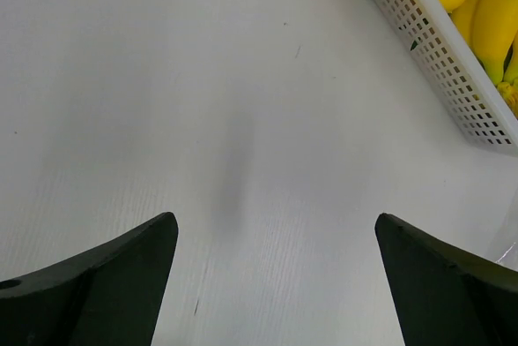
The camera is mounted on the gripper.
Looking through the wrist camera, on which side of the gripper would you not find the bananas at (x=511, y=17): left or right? left
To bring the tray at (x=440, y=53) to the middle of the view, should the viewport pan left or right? right
